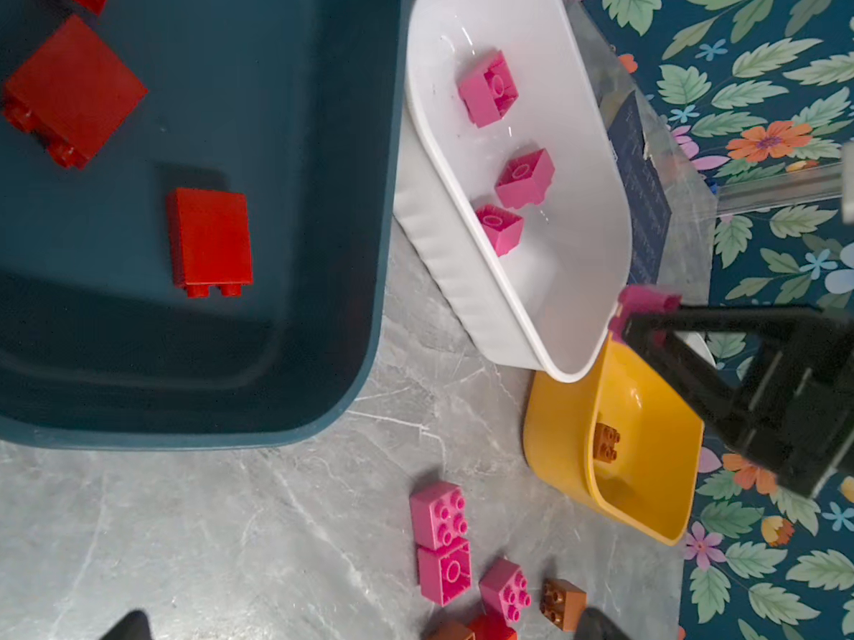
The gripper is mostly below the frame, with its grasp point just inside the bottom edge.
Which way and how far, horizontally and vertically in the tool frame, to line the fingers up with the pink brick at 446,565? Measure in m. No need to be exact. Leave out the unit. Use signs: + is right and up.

[0.05, -0.16]

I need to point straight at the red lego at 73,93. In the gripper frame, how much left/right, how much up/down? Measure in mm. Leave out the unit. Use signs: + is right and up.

[-111, 90]

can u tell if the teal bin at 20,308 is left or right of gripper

left

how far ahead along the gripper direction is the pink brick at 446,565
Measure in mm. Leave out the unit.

160

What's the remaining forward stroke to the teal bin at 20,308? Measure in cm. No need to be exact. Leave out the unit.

11

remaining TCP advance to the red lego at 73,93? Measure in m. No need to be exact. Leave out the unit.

0.14

